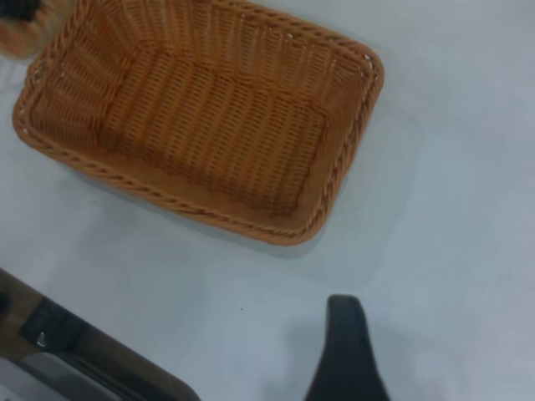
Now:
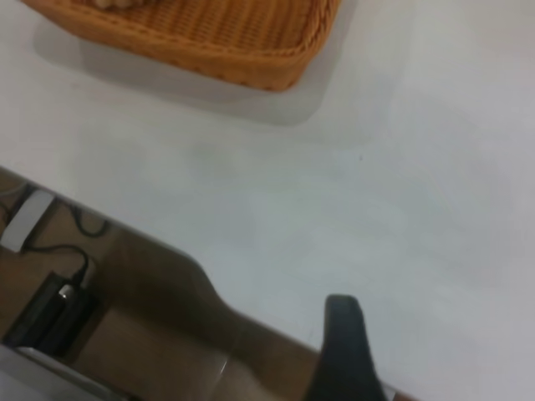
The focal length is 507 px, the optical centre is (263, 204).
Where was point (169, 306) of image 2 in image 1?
hidden
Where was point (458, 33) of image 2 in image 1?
[462, 171]
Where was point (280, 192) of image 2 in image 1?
[276, 328]
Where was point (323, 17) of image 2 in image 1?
[325, 195]
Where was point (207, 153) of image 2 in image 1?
[212, 282]
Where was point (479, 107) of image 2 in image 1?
[471, 254]
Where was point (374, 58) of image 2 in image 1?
[377, 192]
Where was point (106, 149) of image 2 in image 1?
[120, 271]
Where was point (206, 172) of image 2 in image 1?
[210, 302]
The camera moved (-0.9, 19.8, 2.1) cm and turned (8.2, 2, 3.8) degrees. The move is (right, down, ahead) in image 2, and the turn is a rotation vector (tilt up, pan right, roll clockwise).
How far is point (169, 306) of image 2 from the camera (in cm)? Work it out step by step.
In image 1: hidden, so can't triangulate
Depth ≈ 121.5 cm
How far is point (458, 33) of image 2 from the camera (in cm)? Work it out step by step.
In image 1: (462, 171)
Lens distortion: small
With the camera's turn undone = (462, 171) rotated by (-8.2, -2, -3.8) degrees = (441, 231)
Disparity in y = 231 − 33 = 198 px
Pixels from centre = 231 − 204 = 27 px
Depth = (focal length × move down − pixels from centre × move ahead) / disparity = (507 × 19.8 − 27 × 2.1) / 198 = (10038.6 − 56.7) / 198 = 9981.9 / 198 = 50.4 cm
